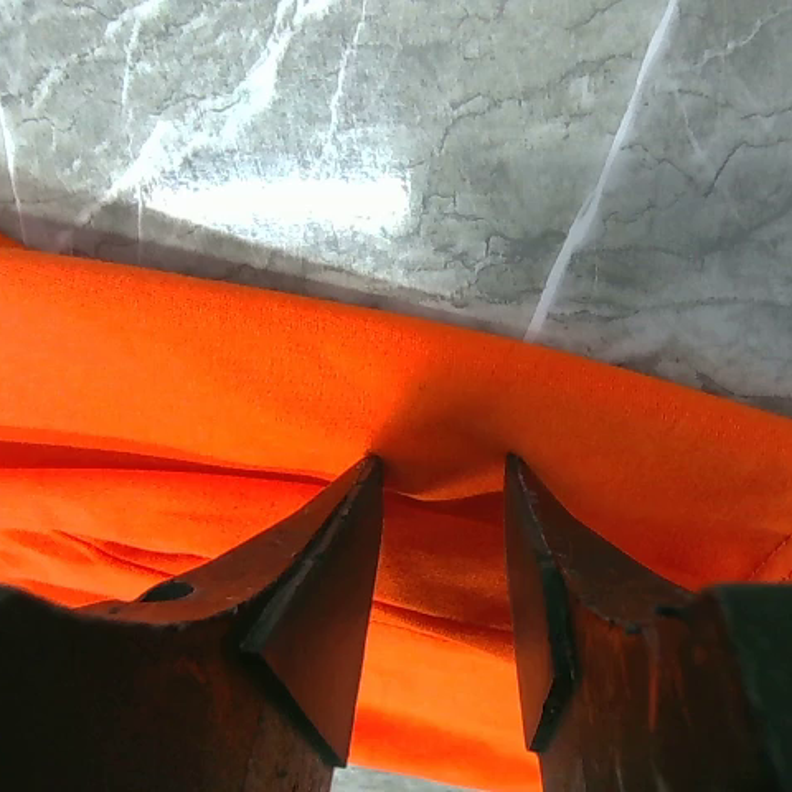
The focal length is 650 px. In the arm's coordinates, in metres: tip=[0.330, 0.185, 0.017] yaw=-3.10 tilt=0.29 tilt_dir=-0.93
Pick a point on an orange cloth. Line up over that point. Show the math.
Orange cloth: at (126, 419)
Where the gripper would land: (440, 473)
Offset right in the image ~ -0.074 m
Offset up in the image ~ 0.010 m
Image right, in the arm's axes = (cos(yaw), sin(yaw)) = (cos(-3.10), sin(-3.10)) = (-0.999, -0.042)
Image up, in the arm's axes = (-sin(yaw), cos(yaw)) = (0.042, -0.999)
Move = offset right * image right + offset up * image up = -0.074 * (-0.999, -0.042) + 0.010 * (0.042, -0.999) = (0.074, -0.007) m
Goal = tip + move = (0.330, 0.185) + (0.074, -0.007) = (0.404, 0.178) m
Distance to move = sqrt(0.074**2 + (-0.007)**2) = 0.074 m
Lined up already (within 0.02 m)? 0.074 >= 0.02, so no
